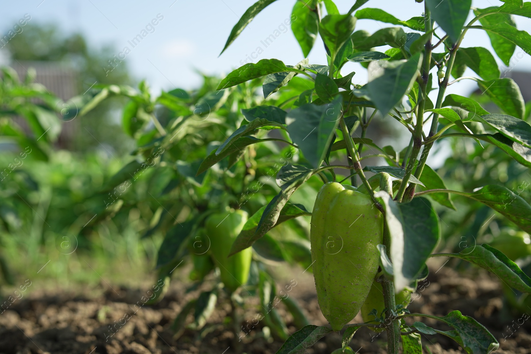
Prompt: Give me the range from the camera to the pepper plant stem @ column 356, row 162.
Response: The pepper plant stem @ column 356, row 162 sits about 48.0 cm away.

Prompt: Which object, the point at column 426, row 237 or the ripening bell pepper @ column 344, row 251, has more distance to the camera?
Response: The ripening bell pepper @ column 344, row 251 is the more distant one.

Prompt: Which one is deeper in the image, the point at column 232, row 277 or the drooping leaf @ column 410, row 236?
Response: The farther one is the point at column 232, row 277.

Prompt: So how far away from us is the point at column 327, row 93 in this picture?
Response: 45.6 cm from the camera.

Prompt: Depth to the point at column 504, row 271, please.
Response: Approximately 47.4 cm.

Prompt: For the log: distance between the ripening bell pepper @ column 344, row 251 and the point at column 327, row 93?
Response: That's roughly 13.6 cm.

